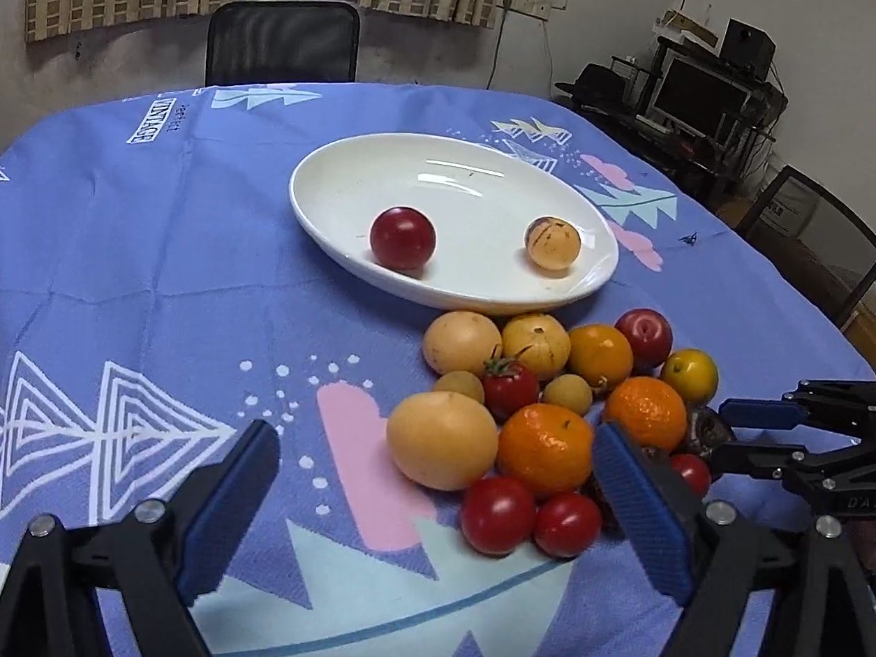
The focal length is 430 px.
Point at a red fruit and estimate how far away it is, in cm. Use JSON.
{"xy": [403, 239], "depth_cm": 25.1}
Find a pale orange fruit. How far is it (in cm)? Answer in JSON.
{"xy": [551, 242], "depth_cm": 29.1}
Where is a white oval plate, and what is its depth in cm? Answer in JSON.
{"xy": [357, 167], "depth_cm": 36.4}
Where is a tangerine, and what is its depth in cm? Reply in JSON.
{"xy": [545, 446], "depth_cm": 16.7}
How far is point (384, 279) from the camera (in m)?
0.227
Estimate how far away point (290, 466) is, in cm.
17.1
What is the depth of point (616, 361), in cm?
22.3
